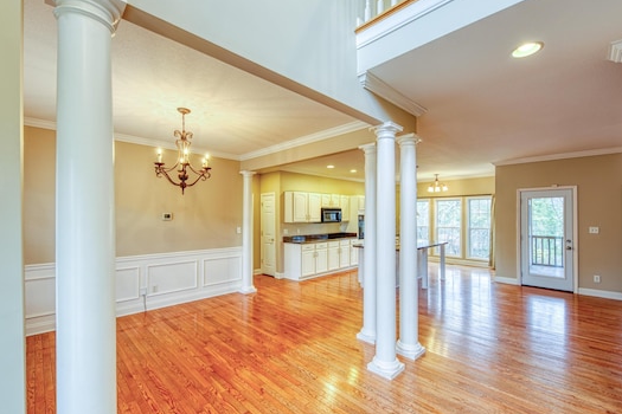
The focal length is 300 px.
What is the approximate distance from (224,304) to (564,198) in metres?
6.45

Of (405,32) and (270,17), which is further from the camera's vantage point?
(405,32)

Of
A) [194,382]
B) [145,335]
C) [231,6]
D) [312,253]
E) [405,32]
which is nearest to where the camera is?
[231,6]

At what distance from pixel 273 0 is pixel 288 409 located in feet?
9.05

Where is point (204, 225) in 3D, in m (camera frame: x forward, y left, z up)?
(5.28, 1.86, -0.32)

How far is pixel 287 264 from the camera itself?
673 cm

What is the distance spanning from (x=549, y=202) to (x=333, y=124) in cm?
492

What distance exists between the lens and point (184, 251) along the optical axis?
16.5ft

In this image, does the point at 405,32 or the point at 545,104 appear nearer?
the point at 405,32

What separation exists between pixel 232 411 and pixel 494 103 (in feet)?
11.7

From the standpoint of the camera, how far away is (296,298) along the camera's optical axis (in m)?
5.16

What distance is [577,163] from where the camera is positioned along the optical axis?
535cm

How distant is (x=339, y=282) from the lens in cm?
639

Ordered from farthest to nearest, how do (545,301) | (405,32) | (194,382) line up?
1. (545,301)
2. (194,382)
3. (405,32)

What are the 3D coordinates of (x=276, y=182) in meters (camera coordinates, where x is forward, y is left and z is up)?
(6.72, 0.76, 0.54)

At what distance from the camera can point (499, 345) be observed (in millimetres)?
3267

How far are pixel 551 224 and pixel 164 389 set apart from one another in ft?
22.3

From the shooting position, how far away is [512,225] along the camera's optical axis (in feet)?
19.9

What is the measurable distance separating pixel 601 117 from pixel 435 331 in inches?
125

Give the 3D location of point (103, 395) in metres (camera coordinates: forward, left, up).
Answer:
(1.10, 0.75, -0.69)

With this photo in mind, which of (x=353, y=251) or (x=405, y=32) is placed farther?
(x=353, y=251)

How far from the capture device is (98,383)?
3.56 feet

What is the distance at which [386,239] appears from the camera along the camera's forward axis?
2722 mm
